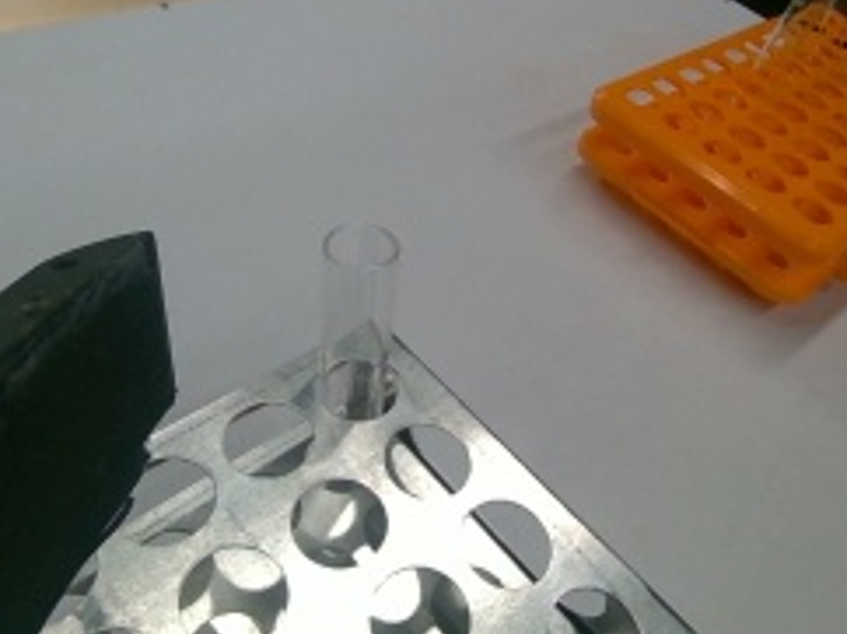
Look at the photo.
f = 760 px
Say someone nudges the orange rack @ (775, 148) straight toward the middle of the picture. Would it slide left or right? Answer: left
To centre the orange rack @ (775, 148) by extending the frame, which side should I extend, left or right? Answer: right
